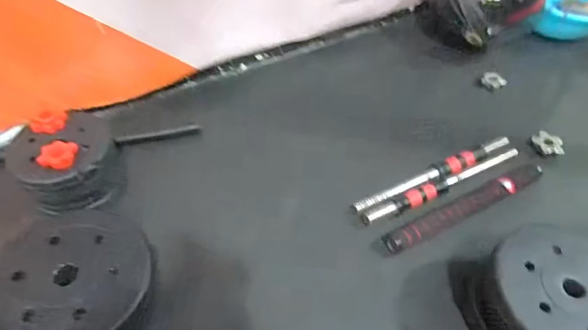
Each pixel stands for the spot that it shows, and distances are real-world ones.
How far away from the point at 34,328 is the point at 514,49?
53.07 inches

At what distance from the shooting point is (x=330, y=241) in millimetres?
869

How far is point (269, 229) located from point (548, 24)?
1.051 meters

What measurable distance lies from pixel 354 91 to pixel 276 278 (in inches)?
19.32

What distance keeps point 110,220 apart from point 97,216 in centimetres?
2.0

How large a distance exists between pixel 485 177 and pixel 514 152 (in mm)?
107

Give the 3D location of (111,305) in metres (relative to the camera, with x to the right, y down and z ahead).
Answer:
(-0.254, 0.197, 0.573)

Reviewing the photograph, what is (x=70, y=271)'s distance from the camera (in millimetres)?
557

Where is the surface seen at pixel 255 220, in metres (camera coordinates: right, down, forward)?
(-0.079, 0.114, 0.840)

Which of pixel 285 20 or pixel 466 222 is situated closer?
pixel 466 222

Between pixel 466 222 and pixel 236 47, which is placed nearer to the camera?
pixel 466 222

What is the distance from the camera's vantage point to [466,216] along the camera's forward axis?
0.782m

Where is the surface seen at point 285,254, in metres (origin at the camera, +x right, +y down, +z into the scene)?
(-0.017, 0.185, 0.846)

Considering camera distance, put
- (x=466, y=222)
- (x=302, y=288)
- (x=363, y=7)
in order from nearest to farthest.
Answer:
(x=466, y=222)
(x=302, y=288)
(x=363, y=7)

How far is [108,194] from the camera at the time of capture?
0.718m

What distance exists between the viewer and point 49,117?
0.706 metres

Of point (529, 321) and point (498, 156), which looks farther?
point (498, 156)

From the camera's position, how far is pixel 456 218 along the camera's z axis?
779 millimetres

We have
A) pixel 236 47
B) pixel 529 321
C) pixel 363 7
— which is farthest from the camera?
pixel 363 7

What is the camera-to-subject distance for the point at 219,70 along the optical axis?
1.035m

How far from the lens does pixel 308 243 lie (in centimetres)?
86.4

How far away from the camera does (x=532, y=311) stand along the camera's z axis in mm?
558

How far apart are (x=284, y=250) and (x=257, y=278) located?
0.268 feet
